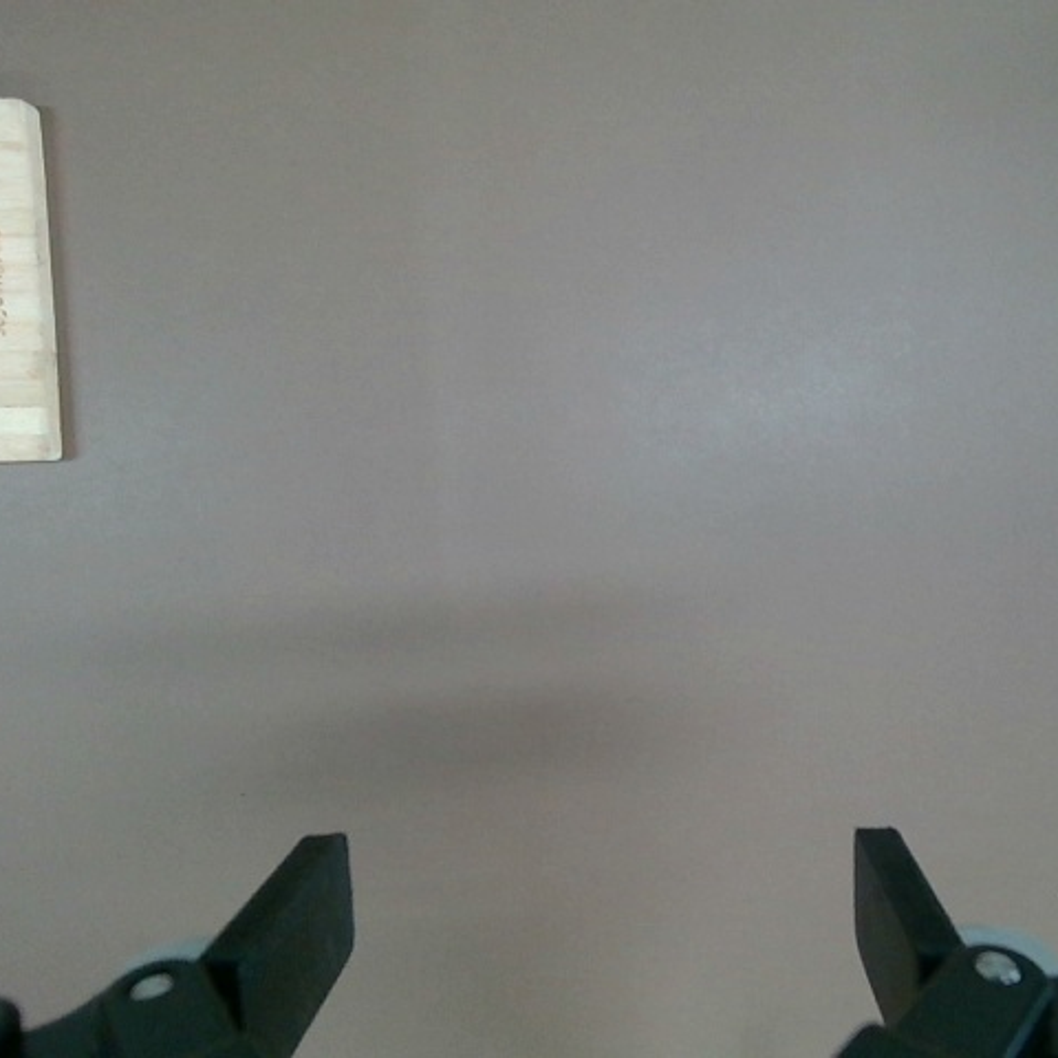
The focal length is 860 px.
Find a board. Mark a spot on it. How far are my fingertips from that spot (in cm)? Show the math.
Where the fingertips would meet: pixel (604, 843), depth ≈ 16.4 cm
Board: pixel (5, 285), depth ≈ 57.0 cm
Forward = object depth − fingertip depth = 57.0 − 16.4 = 40.6 cm
Right of the fingertips ≈ -43.1 cm
Down from the fingertips ≈ -22.7 cm
Total distance = √(forward² + right² + down²) = √(40.6² + (-43.1)² + (-22.7)²) = 63.4 cm
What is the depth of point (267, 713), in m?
0.608
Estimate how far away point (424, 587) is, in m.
0.604
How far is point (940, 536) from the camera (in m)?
0.607
